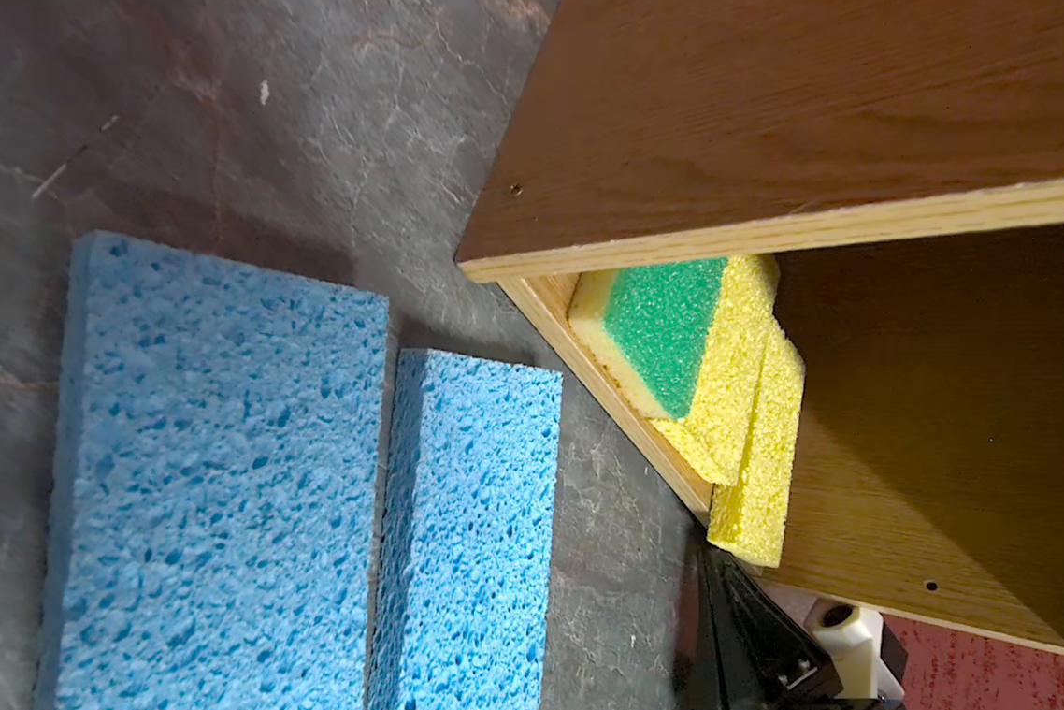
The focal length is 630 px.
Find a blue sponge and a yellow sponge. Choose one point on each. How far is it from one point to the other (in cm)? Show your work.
Blue sponge: at (221, 361), depth ≈ 14.0 cm
Yellow sponge: at (744, 506), depth ≈ 33.2 cm
Difference in the image plane ≈ 21.8 cm
Depth difference = 33.2 - 14.0 = 19.2 cm
Total distance = √(difference in the image plane² + depth difference²) = √(21.8² + 19.2²) = 29.0 cm
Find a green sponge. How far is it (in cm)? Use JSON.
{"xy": [639, 314], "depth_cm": 23.2}
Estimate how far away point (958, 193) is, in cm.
12.4
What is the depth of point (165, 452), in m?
0.132
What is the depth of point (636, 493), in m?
0.319
